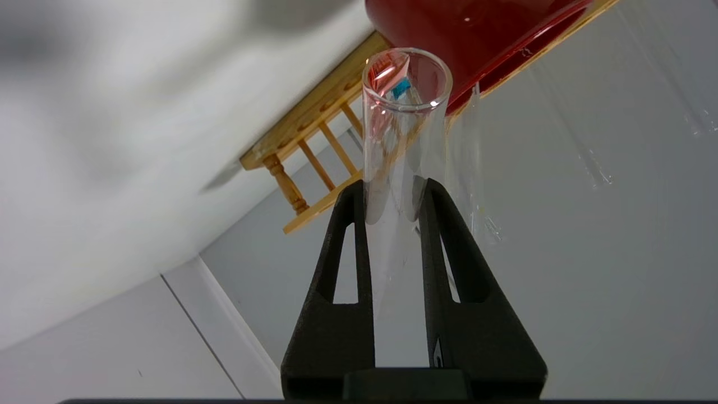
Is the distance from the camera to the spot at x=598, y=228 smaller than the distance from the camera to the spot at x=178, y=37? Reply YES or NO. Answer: NO
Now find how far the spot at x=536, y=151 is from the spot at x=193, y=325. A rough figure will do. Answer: approximately 619 mm
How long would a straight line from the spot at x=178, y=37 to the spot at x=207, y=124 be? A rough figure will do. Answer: approximately 95 mm
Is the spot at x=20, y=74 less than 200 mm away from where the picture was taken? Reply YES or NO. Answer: YES
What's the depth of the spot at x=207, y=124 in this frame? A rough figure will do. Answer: approximately 244 mm
